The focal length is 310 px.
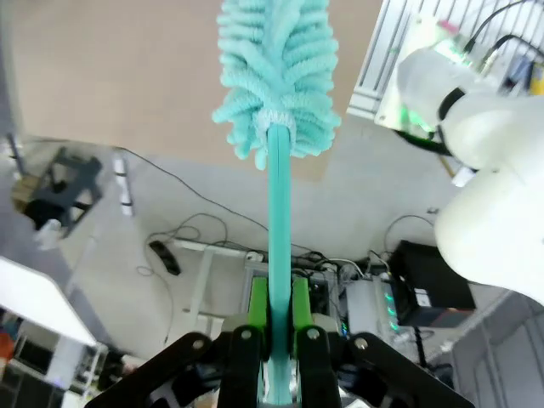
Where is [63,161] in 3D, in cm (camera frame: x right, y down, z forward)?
(-125.4, -28.6, 150.4)

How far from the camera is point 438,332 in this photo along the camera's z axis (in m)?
2.678

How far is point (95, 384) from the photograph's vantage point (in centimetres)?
357.7

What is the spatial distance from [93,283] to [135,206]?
1.354 m

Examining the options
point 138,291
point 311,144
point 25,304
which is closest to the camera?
point 311,144

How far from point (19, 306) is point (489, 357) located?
149.41 inches

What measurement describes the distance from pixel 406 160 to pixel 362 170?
0.766 ft

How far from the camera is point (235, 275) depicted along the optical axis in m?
2.115

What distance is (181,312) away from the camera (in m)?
2.661

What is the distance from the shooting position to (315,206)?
5.500 ft

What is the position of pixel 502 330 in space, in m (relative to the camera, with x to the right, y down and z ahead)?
(2.207, 1.174, 2.264)

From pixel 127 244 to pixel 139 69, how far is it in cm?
194.6

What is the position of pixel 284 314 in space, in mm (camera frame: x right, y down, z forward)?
(3, 44, 125)

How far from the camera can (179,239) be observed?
1976 mm

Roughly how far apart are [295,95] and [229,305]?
7.994 ft

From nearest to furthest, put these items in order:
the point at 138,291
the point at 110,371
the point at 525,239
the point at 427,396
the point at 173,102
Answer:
the point at 427,396 < the point at 525,239 < the point at 173,102 < the point at 138,291 < the point at 110,371

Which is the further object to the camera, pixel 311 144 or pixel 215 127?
pixel 215 127

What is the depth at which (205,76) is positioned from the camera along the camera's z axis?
1.341ft

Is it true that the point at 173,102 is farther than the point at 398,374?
Yes

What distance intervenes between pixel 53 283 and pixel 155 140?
83.6 cm

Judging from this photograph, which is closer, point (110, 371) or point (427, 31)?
point (427, 31)

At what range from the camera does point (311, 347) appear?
0.317 ft

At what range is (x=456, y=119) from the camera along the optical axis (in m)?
0.341
